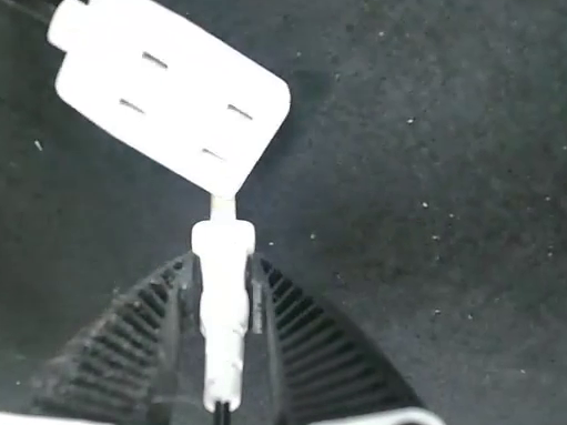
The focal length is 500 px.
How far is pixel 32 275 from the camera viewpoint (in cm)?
15.4

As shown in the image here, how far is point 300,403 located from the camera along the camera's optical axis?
85 mm

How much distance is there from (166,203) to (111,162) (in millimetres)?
19

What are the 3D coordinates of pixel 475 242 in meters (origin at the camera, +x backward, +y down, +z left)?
(-0.149, 0.009, -0.055)

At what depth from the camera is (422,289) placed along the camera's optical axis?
6.18 inches

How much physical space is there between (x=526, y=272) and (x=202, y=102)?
4.21 inches

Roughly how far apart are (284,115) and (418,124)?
0.035m

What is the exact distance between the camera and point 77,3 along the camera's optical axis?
0.113 metres

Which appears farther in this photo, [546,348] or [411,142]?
[546,348]

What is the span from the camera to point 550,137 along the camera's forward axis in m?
0.134

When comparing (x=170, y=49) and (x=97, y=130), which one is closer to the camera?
(x=170, y=49)

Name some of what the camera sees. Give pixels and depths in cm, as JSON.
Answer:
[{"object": "plug", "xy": [225, 299], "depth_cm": 12.1}, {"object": "black counter", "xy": [478, 111], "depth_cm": 13.1}, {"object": "white outlet socket", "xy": [172, 88], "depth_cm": 11.4}]

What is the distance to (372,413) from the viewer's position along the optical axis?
3.25 inches

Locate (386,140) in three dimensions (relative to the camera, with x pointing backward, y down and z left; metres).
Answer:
(-0.134, -0.019, -0.027)

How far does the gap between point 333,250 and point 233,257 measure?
3.7cm

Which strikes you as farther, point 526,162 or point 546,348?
point 546,348

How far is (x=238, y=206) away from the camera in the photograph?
0.471 ft

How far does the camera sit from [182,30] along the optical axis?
0.363 ft
